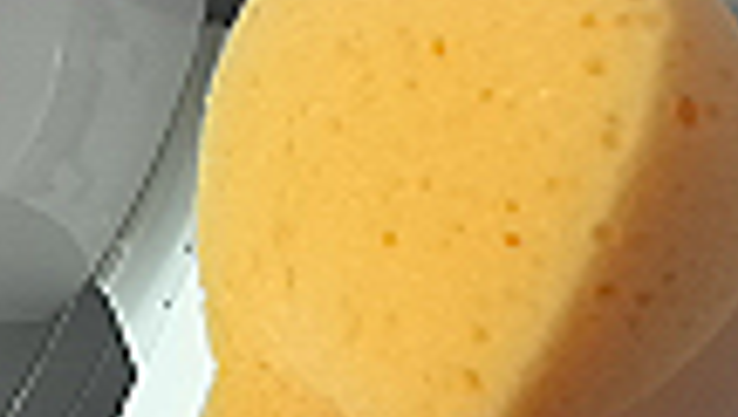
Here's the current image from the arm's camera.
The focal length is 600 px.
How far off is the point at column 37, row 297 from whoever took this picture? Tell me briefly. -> 42.1 centimeters or so.
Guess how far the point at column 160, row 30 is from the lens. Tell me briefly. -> 37.1 centimeters, roughly.
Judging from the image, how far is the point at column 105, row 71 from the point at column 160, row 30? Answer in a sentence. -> It comes to 4.4 centimeters.
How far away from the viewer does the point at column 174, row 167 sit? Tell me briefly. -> About 40.1 centimeters.
